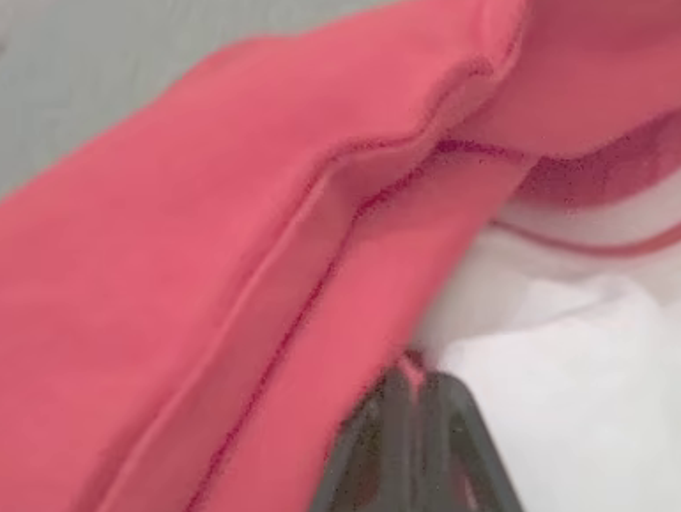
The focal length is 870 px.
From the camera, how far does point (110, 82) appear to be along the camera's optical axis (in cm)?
26.4

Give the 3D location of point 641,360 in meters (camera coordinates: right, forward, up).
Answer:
(0.048, 0.133, -0.017)

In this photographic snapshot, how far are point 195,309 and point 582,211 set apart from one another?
0.228 ft

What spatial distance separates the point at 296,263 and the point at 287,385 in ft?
0.060

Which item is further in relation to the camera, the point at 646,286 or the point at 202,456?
the point at 646,286

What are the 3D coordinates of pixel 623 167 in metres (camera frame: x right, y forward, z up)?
(0.050, 0.150, 0.015)

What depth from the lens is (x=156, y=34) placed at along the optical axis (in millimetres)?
279

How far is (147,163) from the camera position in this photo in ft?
0.500

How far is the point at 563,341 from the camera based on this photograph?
0.136m

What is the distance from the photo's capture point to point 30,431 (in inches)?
4.90

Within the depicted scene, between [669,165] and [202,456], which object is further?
[669,165]

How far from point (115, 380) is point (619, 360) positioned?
76 millimetres

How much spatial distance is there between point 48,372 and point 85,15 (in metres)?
0.190

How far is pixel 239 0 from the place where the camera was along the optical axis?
28.4 centimetres

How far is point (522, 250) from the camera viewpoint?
0.152 meters

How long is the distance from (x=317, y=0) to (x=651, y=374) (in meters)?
0.185

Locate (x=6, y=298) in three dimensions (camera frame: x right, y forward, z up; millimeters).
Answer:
(-54, 144, -7)

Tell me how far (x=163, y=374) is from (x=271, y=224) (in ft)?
0.089

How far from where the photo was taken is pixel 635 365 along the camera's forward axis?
132mm

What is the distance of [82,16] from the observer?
29.0 cm
